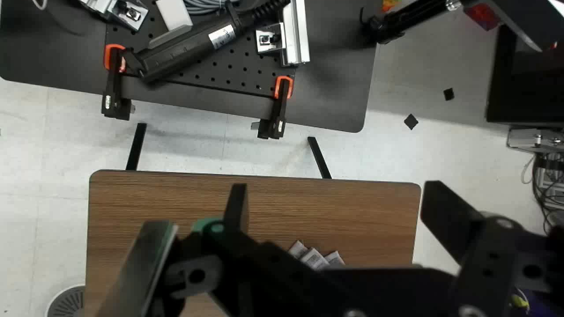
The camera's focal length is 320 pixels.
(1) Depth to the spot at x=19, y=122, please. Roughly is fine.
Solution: About 114 cm.
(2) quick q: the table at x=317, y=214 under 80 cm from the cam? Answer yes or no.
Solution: Yes.
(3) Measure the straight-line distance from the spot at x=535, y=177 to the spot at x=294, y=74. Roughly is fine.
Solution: About 185 cm.
